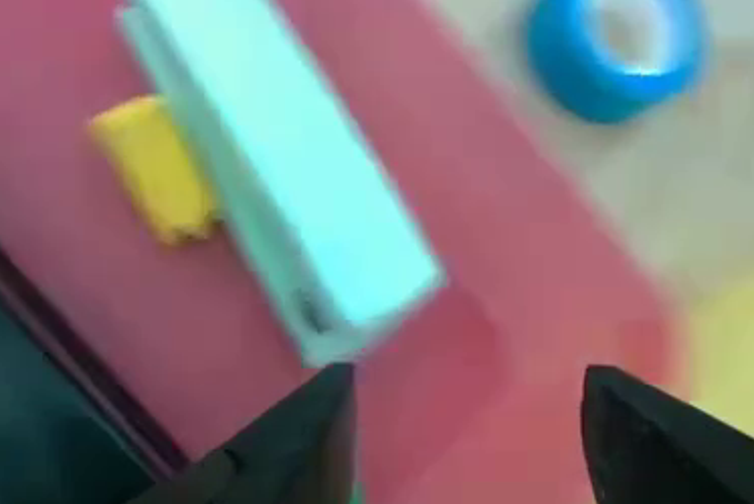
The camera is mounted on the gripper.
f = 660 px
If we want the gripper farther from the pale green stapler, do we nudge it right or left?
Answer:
right
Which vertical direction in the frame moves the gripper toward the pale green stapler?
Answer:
up
